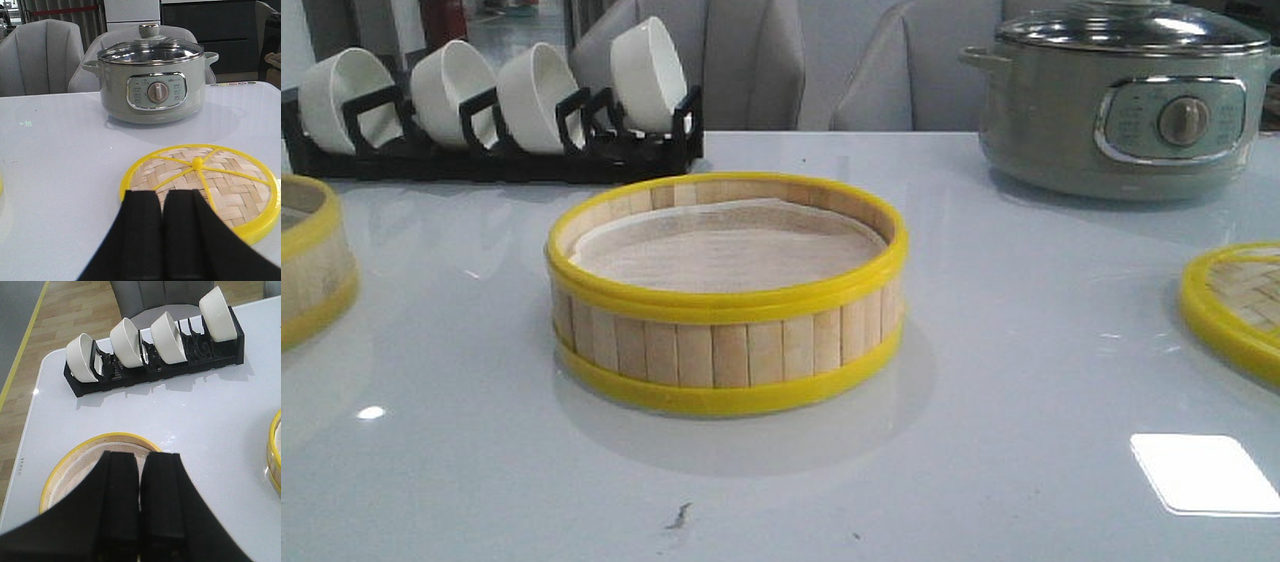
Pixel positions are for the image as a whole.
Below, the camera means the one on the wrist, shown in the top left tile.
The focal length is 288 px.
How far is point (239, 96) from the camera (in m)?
0.776
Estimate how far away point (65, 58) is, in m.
1.377
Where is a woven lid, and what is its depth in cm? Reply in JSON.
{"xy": [220, 181], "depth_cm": 37.3}
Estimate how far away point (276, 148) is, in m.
0.517
